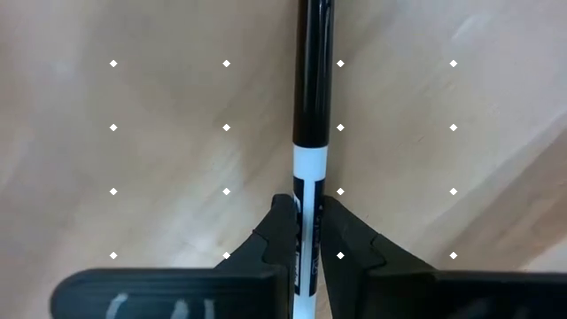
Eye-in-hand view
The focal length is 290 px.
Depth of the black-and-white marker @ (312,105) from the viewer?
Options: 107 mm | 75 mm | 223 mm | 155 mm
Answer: 75 mm
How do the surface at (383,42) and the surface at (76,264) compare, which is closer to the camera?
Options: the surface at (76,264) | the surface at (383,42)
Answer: the surface at (383,42)
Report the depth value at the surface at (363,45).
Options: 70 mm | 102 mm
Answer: 70 mm
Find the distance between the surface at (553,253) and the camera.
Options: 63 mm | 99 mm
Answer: 99 mm
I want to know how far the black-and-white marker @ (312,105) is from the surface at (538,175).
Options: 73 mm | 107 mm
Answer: 73 mm
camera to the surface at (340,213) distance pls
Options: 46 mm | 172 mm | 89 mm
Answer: 89 mm
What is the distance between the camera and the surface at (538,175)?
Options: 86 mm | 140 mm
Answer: 86 mm
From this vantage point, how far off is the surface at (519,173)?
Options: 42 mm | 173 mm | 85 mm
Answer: 85 mm
